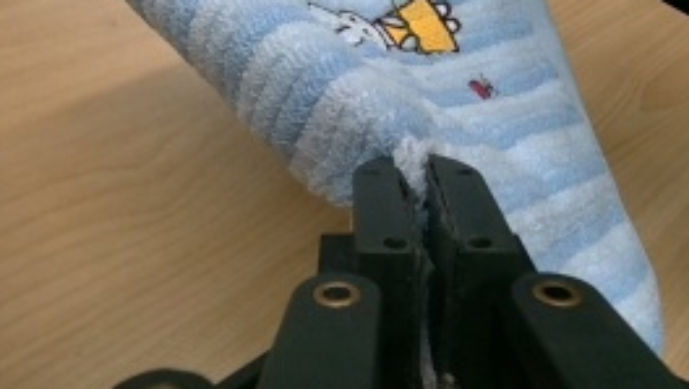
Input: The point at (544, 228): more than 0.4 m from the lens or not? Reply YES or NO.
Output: NO
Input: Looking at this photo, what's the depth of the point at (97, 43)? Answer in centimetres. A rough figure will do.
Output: 28 cm
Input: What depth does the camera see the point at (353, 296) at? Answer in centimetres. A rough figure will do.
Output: 7 cm
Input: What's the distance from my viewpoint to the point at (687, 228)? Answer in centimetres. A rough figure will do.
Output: 25 cm
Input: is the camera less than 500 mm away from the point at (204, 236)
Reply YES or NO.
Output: YES
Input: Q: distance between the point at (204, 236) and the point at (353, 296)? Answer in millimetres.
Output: 160 mm
